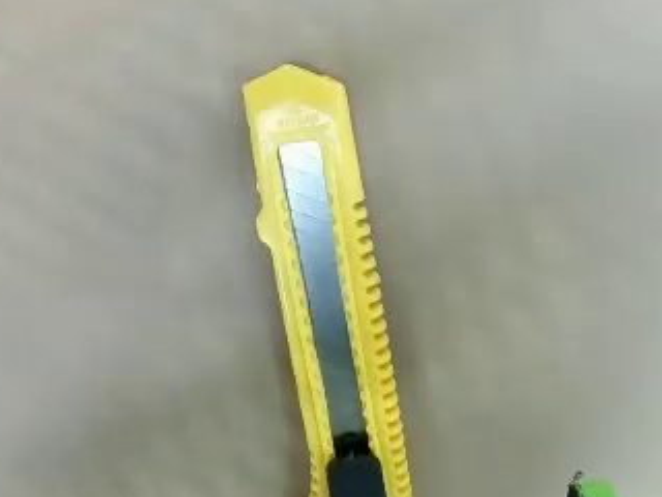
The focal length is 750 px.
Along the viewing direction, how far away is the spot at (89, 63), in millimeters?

168 mm.

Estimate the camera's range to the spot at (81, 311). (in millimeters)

185 mm.

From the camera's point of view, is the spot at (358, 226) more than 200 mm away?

No.

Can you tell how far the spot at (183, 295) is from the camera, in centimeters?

18.3 cm.

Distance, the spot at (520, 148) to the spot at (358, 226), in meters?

0.042 m.

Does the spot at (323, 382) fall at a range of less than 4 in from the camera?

No.

